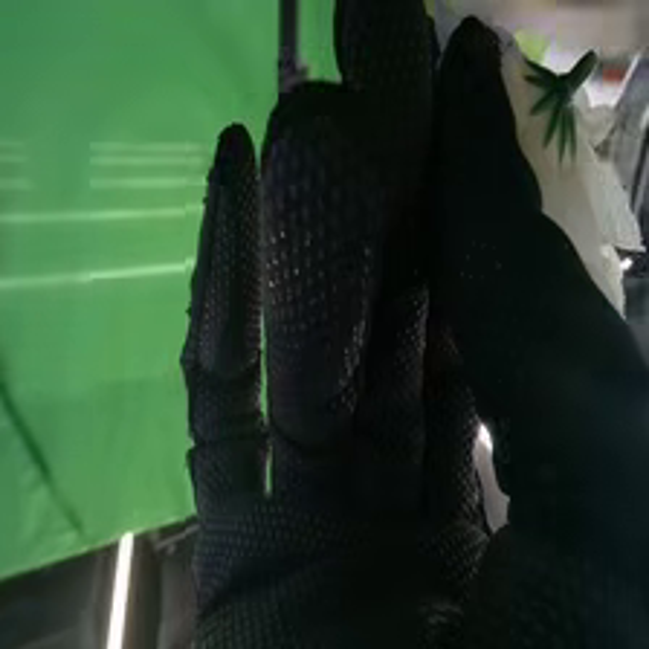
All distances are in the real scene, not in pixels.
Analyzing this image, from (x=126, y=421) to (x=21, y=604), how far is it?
135.5cm

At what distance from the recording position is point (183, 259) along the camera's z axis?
1180 millimetres

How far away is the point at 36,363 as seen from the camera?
1069mm

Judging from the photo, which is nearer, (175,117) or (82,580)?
(175,117)

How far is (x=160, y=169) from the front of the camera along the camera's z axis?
1072 mm

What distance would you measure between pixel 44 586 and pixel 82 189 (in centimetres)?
164.4

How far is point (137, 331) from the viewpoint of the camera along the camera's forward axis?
117.8cm

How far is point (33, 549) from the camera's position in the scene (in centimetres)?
119.0

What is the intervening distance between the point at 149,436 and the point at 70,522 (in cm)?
32.5

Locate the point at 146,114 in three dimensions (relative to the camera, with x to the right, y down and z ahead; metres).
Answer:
(-0.566, -0.366, 1.014)

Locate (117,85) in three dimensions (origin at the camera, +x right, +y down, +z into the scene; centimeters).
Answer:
(-62.7, -39.8, 96.6)

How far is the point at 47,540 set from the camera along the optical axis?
3.956ft

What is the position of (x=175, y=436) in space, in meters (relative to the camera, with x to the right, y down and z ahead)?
(-0.623, 0.261, 1.333)

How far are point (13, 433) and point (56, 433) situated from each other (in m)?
0.112

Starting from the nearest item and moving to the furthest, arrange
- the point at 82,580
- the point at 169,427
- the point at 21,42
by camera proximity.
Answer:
the point at 21,42 → the point at 169,427 → the point at 82,580

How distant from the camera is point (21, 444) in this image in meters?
1.107

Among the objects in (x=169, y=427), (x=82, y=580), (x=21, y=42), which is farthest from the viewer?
(x=82, y=580)

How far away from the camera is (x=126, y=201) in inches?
41.63

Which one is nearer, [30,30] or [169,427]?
[30,30]

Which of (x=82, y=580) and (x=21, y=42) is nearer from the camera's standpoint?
(x=21, y=42)

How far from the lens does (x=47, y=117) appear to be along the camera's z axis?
0.926 metres

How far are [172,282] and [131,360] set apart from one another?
0.733 ft

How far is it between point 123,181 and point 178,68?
270 mm
